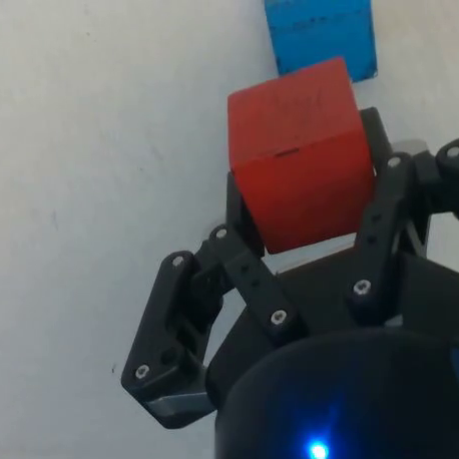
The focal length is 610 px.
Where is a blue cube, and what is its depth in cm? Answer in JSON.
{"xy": [321, 34], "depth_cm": 29.9}
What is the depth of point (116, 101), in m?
0.382
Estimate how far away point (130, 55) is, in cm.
36.2
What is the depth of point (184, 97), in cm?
37.8
